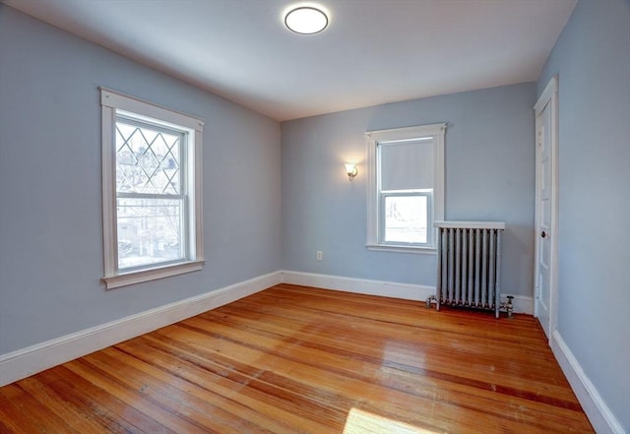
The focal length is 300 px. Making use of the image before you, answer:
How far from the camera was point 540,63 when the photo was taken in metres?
2.77

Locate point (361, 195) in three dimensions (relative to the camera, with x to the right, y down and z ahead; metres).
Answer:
(0.63, -0.29, 4.06)

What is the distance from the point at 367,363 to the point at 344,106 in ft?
10.1

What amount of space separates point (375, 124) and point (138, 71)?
2.67 metres

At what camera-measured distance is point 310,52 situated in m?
2.57

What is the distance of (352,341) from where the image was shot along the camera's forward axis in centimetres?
263

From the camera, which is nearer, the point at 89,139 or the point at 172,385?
the point at 172,385

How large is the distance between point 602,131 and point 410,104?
93.8 inches

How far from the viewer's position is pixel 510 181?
3277mm

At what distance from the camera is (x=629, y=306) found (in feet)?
4.13

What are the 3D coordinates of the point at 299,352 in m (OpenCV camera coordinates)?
(-0.12, 1.09, 2.42)

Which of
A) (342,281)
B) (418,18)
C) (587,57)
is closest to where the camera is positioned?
(587,57)

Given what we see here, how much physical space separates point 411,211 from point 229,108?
260cm

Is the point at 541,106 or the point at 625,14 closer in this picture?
the point at 625,14

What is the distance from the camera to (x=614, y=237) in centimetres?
141

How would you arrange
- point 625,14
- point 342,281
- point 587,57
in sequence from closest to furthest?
point 625,14 < point 587,57 < point 342,281

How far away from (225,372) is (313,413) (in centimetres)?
75

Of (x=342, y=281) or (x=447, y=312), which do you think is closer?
(x=447, y=312)

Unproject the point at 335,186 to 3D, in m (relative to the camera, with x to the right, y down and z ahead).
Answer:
(0.28, -0.43, 4.25)

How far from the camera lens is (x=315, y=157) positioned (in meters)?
4.38

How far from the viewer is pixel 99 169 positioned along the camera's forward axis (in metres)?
2.45

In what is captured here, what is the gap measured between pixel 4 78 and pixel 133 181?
1054 millimetres

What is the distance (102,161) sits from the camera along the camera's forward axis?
246 cm
